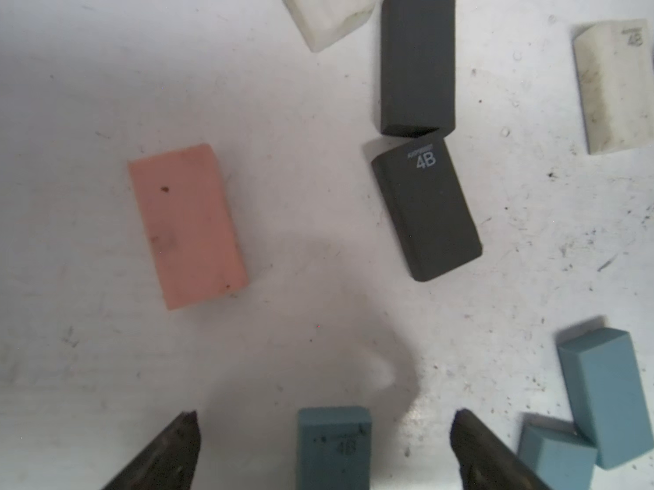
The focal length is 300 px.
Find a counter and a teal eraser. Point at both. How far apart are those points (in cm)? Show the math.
Counter: pixel (17, 228), depth ~ 9.1 cm
Teal eraser: pixel (332, 465), depth ~ 9.6 cm
Difference across the image ~ 12.2 cm
Depth difference = 9.6 - 9.1 = 0.5 cm
Distance = sqrt(difference across the image**2 + depth difference**2) = sqrt(12.2**2 + 0.5**2) = 12.2 cm
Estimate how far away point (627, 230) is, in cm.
12.0
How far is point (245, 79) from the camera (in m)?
0.100
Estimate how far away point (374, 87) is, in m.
0.106
